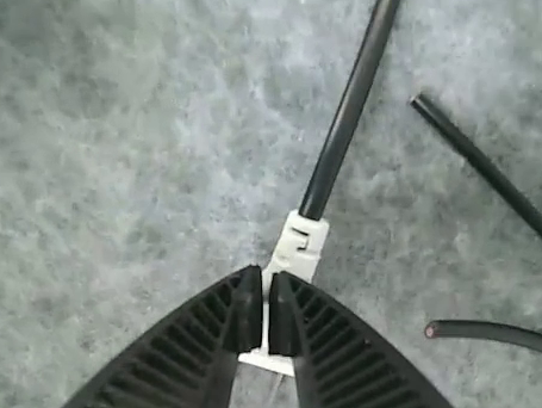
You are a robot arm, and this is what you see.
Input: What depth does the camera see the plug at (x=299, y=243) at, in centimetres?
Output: 13.8
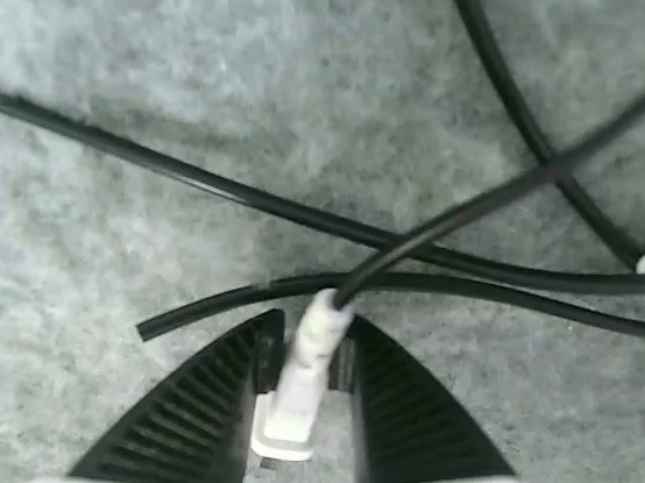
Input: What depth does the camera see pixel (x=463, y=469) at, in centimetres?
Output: 8.2
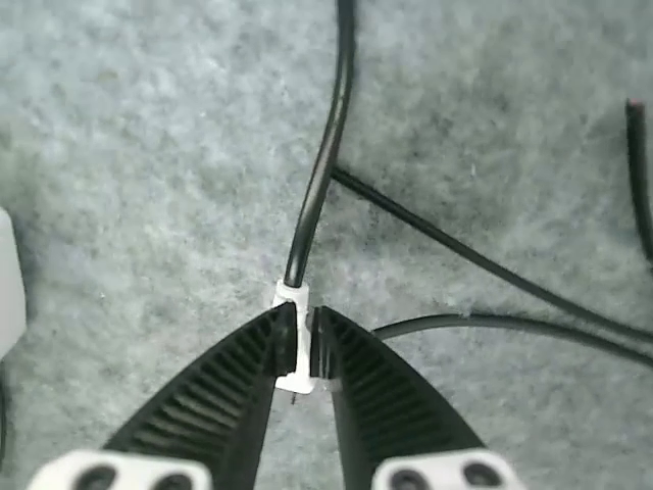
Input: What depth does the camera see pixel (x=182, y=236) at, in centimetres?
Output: 15.0
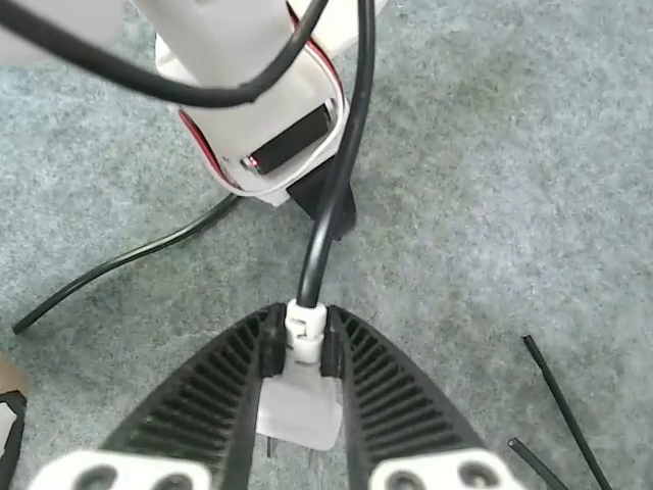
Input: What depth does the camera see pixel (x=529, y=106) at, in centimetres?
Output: 27.7
